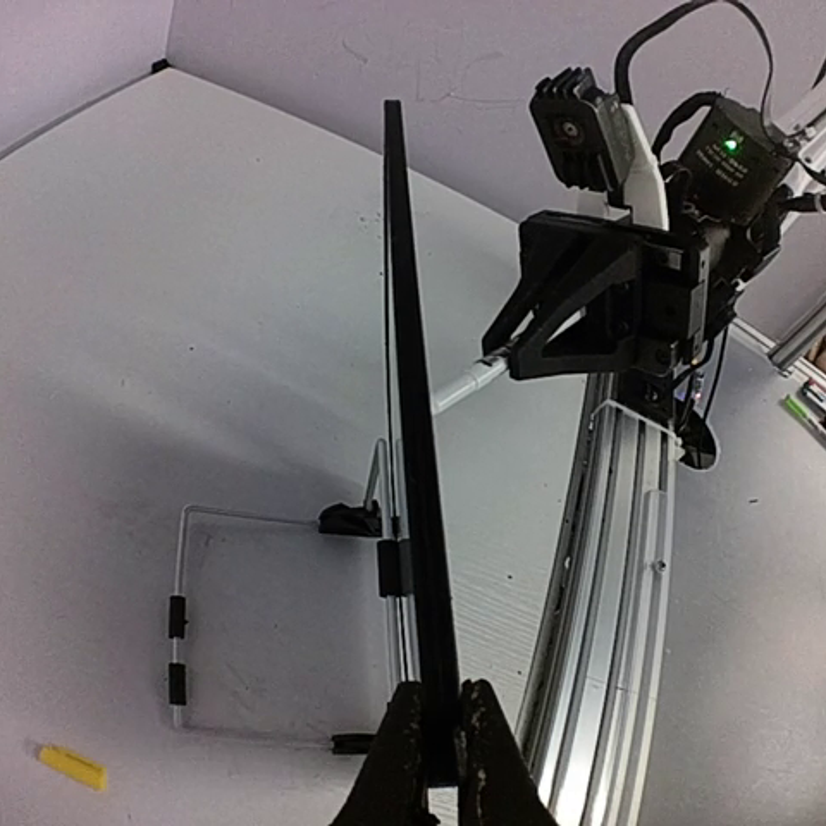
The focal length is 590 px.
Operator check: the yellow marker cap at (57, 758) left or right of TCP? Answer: My answer: left.
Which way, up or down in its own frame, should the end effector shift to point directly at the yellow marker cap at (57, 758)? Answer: Move down.
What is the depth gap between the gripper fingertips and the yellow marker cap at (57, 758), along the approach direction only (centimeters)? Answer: I'd say 6.9 cm.
